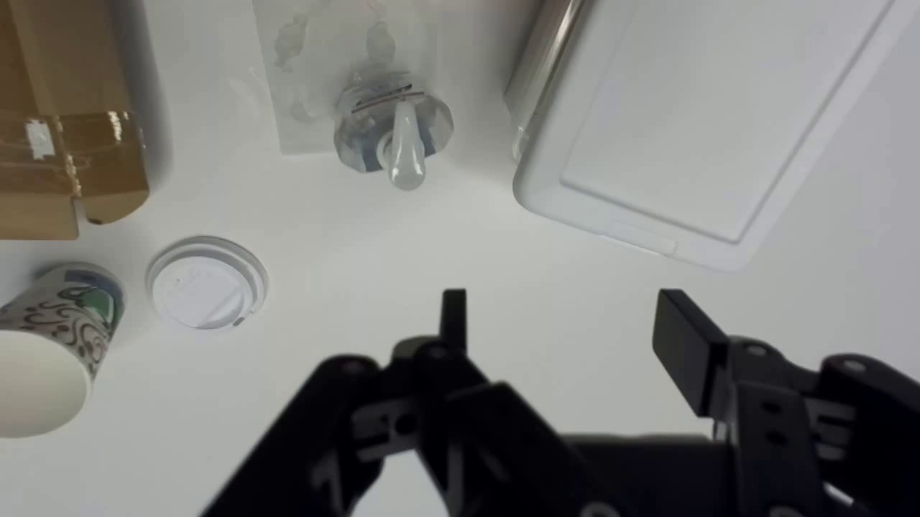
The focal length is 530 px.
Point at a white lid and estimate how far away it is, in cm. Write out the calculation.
Pixel: (205, 277)
Edges: (207, 237), (207, 330)
Size in pixels = 330 - 237 = 93 px
True size: about 8.3 cm
Distance = focal length * true size / size in pixels = 530 * 8.3 / 93 = 47.3 cm
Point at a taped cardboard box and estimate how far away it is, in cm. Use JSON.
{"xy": [72, 159], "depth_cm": 33.0}
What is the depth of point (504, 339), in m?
0.543
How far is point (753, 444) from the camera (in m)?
0.085
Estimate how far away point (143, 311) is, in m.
0.452
